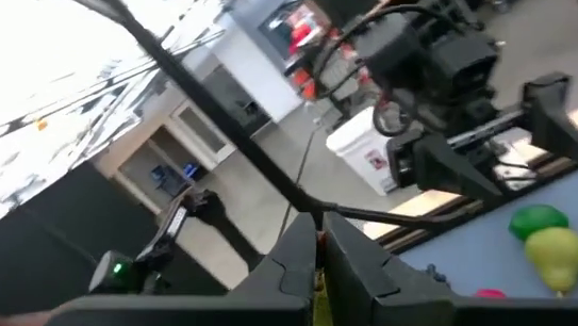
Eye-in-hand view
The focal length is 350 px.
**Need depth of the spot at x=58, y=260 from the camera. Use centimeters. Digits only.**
182.2

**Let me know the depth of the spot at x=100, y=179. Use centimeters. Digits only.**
226.8

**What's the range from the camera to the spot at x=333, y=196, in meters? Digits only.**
3.318

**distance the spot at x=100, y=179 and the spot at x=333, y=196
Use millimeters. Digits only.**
2002

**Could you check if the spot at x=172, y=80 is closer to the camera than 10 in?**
No

